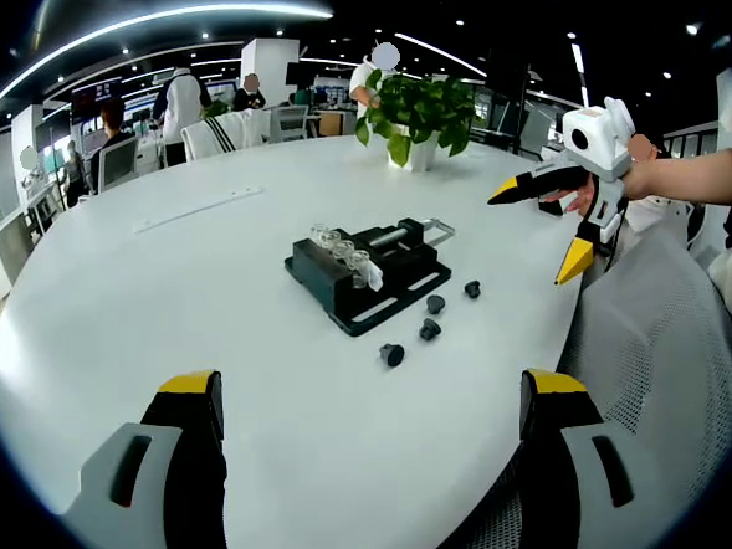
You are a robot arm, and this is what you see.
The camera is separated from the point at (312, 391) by 178 mm.
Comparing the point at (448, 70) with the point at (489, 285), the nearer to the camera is the point at (489, 285).
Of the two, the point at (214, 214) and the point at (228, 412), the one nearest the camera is the point at (228, 412).
